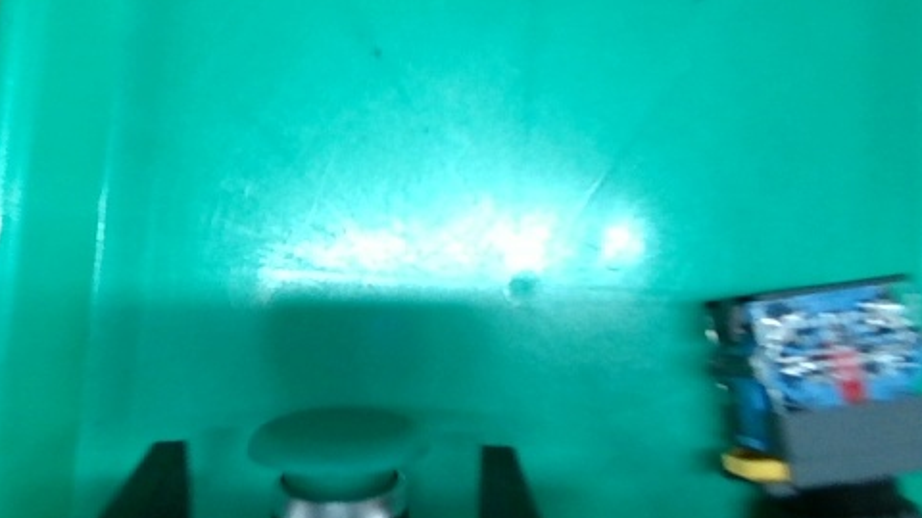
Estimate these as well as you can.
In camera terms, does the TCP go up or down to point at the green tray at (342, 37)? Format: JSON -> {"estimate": "up"}
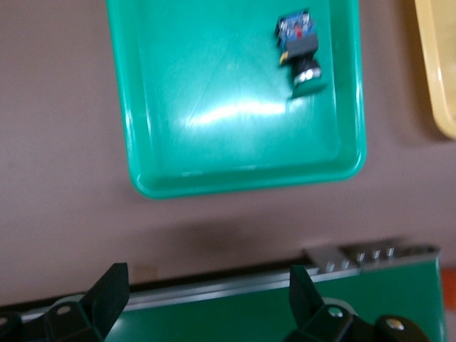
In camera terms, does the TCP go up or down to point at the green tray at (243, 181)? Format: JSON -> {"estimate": "up"}
